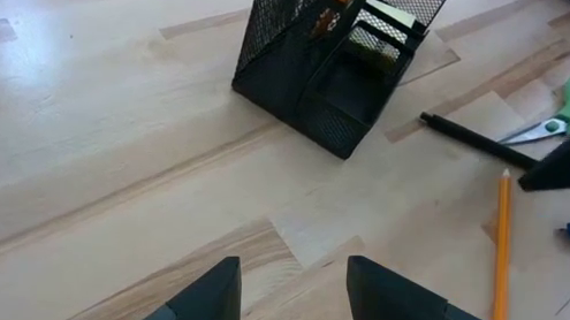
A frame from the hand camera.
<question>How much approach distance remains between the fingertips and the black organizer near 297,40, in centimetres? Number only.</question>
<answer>25.4</answer>
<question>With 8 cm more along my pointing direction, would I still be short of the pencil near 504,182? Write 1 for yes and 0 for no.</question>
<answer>1</answer>
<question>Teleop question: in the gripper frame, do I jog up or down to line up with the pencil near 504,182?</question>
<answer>down</answer>
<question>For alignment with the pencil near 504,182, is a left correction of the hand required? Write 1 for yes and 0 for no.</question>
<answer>0</answer>
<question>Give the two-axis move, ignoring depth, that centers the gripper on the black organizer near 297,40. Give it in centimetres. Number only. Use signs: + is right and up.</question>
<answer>2.0, 8.1</answer>
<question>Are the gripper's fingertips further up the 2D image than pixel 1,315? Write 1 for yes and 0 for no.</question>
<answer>1</answer>
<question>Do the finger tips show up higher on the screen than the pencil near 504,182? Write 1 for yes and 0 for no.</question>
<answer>0</answer>
